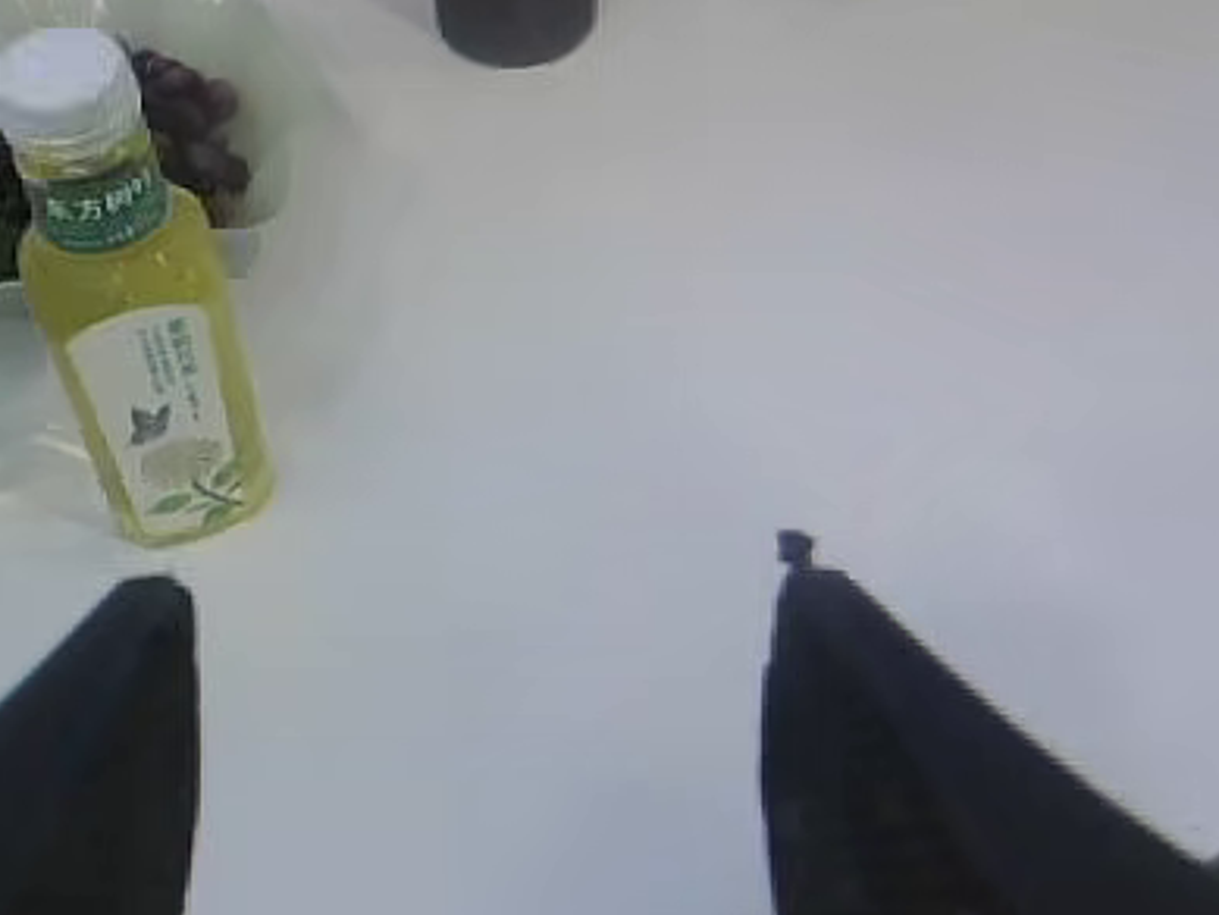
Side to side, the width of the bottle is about 60 mm.
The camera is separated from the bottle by 473 mm.
